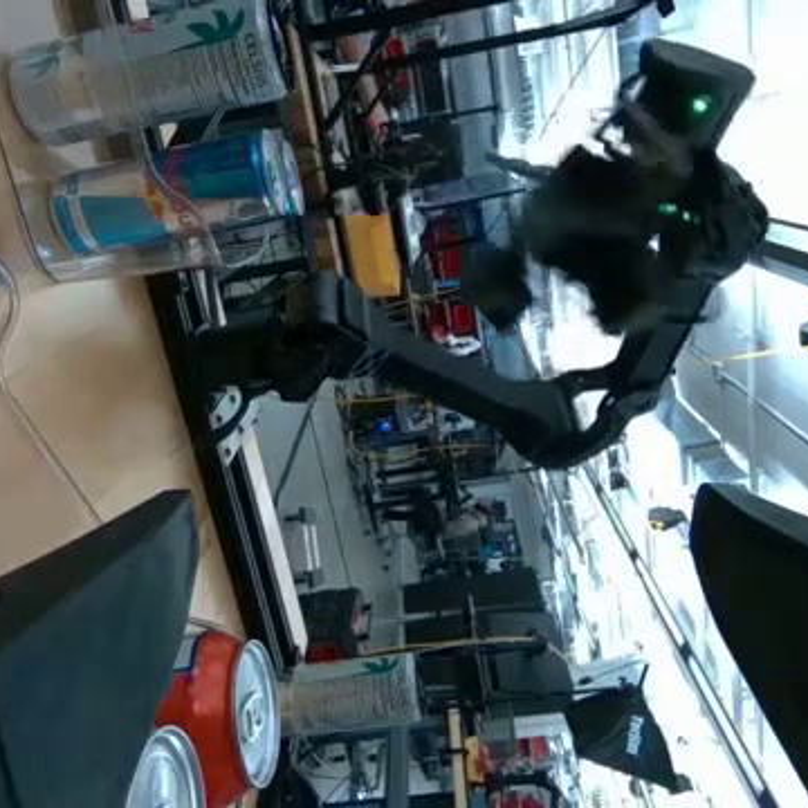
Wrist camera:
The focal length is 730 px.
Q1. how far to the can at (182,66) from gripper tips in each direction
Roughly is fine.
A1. 0.10m to the left, 0.09m up and 0.30m forward

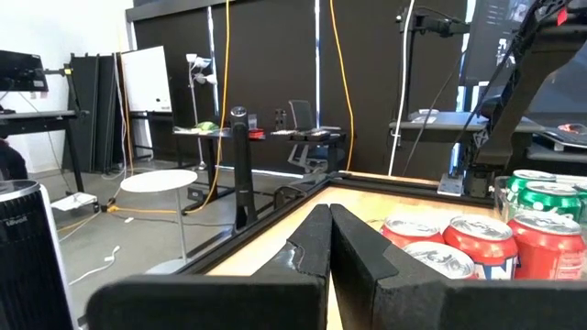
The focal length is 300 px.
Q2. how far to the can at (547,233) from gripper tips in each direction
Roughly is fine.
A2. 0.24m to the right, 0.11m down and 0.16m forward

